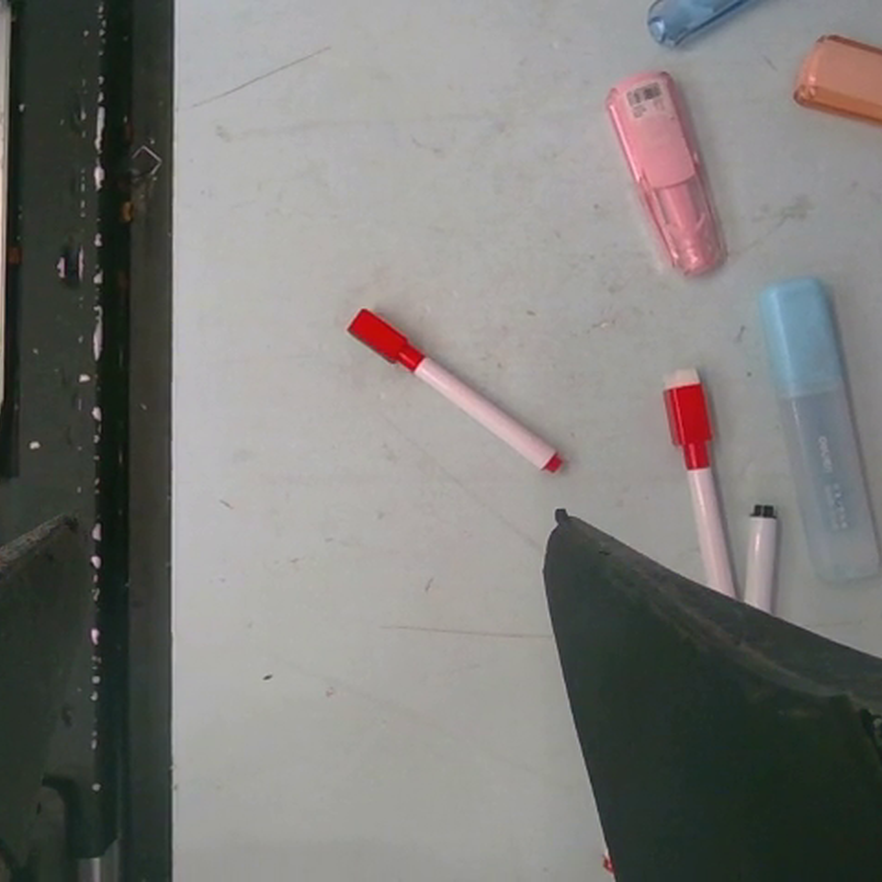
[request] If you reflected this image in a mirror held along its bottom edge, would the reflection show the red marker @ <373, 331> to the left or right of the red-capped marker @ <682, 384>?
[reply] left
[request] If something is placed just left of the red marker @ <373, 331> in the picture, is it on the side of the red marker @ <373, 331> that faces the red-capped marker @ <682, 384>?
[reply] no
